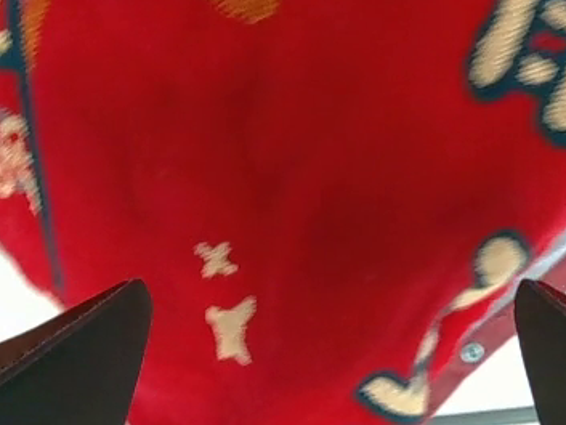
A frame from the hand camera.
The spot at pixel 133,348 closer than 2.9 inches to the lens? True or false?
False.
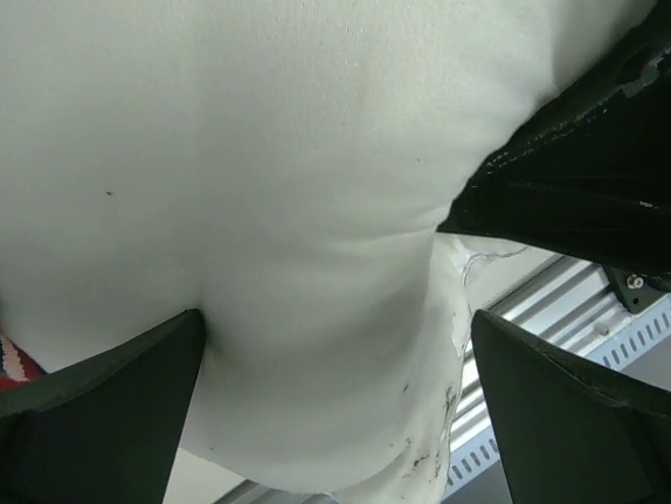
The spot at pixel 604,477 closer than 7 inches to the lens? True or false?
True.
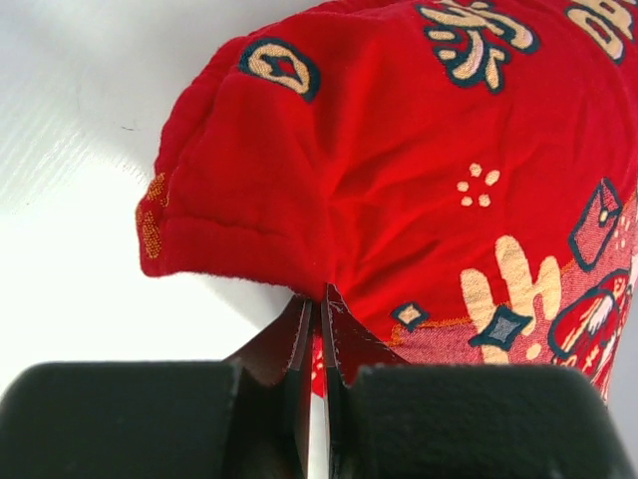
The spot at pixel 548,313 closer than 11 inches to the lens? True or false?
True.
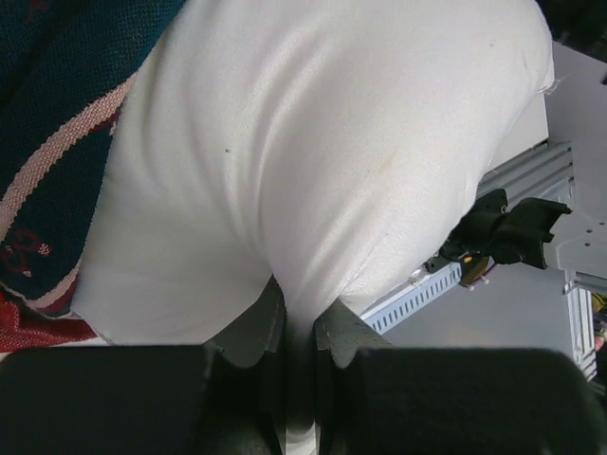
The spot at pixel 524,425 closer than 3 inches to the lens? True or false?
True.
